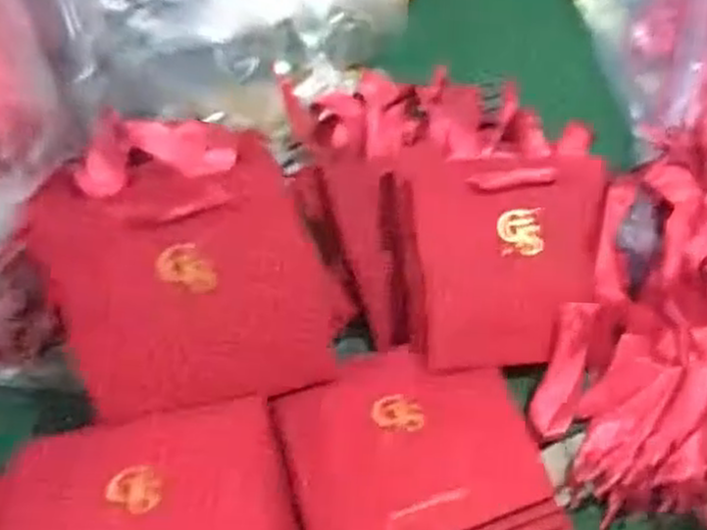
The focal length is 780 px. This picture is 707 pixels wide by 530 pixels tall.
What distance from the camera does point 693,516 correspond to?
416 mm

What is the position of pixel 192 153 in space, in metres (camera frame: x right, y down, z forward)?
(-0.095, -0.068, 0.510)

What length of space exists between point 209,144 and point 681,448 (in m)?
0.346

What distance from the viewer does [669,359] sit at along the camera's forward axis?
1.557ft

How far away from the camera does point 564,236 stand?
20.24 inches

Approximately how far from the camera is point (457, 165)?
53.2 centimetres

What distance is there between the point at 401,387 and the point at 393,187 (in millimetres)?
142

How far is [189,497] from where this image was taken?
17.68 inches

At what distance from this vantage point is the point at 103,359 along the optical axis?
48.0cm

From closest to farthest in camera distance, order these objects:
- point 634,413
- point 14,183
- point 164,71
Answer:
point 634,413
point 14,183
point 164,71

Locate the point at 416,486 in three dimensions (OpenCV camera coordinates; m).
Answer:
(0.038, 0.132, 0.457)

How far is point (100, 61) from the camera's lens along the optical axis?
0.684 metres

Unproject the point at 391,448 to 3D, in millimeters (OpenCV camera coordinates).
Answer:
(24, 113, 475)

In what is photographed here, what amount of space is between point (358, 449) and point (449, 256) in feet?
0.464

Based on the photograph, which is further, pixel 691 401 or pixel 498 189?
pixel 498 189

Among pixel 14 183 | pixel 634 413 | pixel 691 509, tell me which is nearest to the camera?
pixel 691 509

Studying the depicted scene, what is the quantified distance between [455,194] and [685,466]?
23.3 centimetres

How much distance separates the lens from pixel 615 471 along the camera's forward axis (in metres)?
0.442

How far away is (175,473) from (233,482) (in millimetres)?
32

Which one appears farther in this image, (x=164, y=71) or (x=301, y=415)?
(x=164, y=71)

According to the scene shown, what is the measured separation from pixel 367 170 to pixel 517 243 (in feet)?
0.403

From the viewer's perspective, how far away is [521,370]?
1.619 ft
